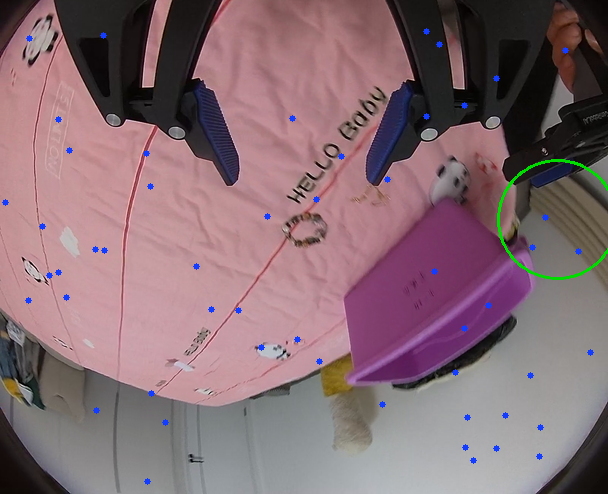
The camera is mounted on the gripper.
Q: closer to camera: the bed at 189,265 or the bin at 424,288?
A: The bin
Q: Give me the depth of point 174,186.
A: About 280 mm
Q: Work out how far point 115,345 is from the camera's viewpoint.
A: About 529 mm
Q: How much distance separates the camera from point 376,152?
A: About 98 mm
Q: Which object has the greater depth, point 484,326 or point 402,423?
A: Point 402,423
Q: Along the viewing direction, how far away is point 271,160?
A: About 283 mm
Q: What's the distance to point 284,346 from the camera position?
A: About 575 mm
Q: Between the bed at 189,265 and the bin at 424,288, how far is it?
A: About 379 mm
